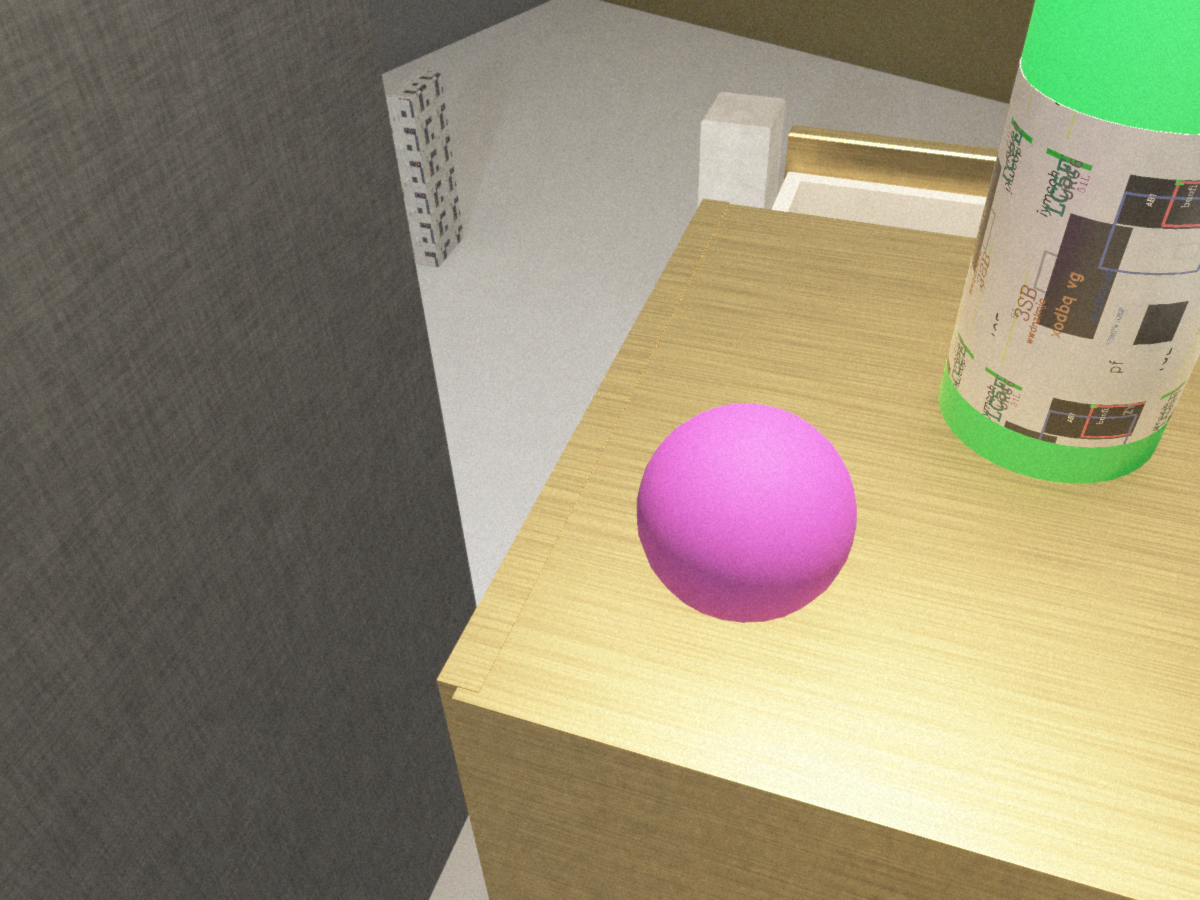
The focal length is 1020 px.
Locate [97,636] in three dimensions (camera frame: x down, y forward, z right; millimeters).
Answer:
(130, 712, -351)

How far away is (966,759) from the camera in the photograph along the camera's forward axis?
24.2 cm

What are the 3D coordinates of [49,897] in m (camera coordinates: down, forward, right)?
(0.316, 0.718, -0.389)

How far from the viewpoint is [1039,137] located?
258 millimetres

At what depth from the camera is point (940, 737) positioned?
0.247m

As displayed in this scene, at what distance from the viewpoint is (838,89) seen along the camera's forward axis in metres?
3.510

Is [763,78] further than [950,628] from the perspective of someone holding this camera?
Yes

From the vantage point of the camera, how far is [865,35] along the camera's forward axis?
11.726 feet

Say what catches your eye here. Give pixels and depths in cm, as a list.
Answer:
- ball (746, 513): 23.7 cm

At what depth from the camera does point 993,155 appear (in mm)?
497

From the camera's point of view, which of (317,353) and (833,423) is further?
(317,353)

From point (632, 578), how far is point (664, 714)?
4.5 centimetres

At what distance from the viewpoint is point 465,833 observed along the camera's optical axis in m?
1.551

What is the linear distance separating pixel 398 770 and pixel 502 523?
802 mm

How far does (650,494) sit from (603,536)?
0.049 m

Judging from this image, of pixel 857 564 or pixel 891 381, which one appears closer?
pixel 857 564

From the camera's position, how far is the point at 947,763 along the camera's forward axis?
0.794 feet

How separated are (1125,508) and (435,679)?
112.9 centimetres
